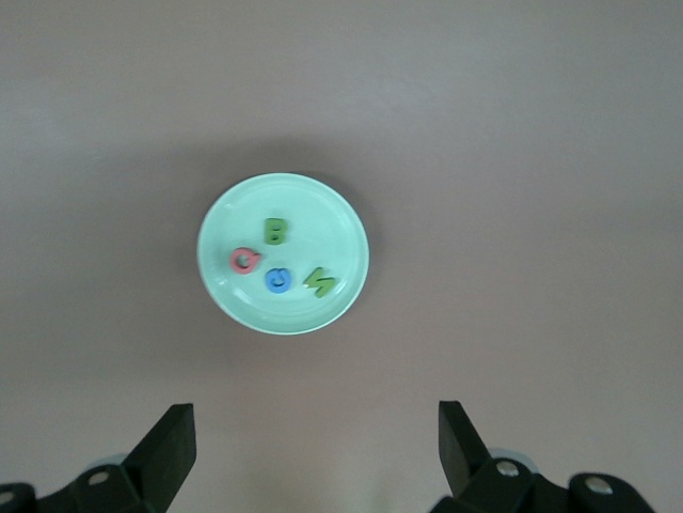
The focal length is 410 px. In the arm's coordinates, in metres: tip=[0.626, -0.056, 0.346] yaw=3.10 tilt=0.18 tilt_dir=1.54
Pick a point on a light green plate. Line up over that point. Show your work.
Light green plate: pixel (323, 237)
Spot straight below the gripper: (331, 222)
Offset right in the image ≈ -0.009 m
Offset up in the image ≈ -0.018 m
Image right, in the arm's axes = (cos(yaw), sin(yaw)) = (cos(3.10), sin(3.10)) = (-0.999, 0.042)
Image up, in the arm's axes = (-sin(yaw), cos(yaw)) = (-0.042, -0.999)
Move = offset right × image right + offset up × image up = -0.009 × (-0.999, 0.042) + (-0.018) × (-0.042, -0.999) = (0.010, 0.018) m
Target = tip + move = (0.626, -0.056) + (0.010, 0.018) = (0.636, -0.038) m
Length of the move = √(0.010² + 0.018²) = 0.021 m
Already lined up (within 0.02 m)? 0.021 ≥ 0.02, so no
